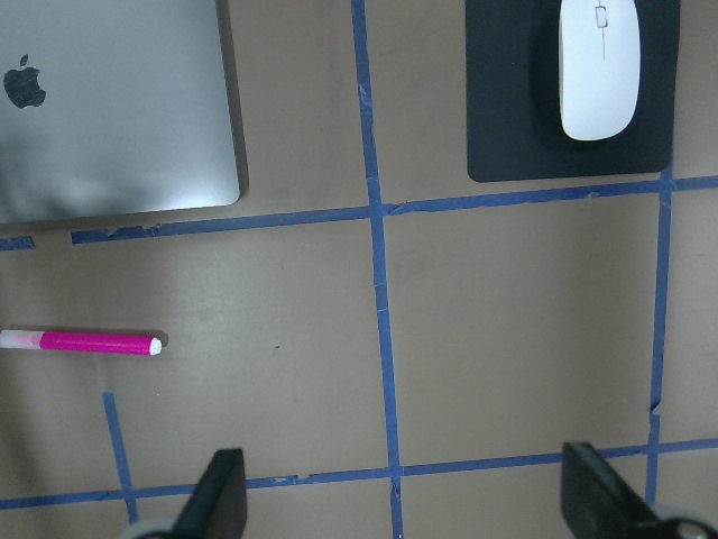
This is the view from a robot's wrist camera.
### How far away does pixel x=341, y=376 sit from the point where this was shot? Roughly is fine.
0.46 m

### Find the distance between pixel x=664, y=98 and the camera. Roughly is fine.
0.41 m

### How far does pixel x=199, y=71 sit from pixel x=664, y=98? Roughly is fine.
0.36 m

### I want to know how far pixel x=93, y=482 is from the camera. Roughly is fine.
0.48 m

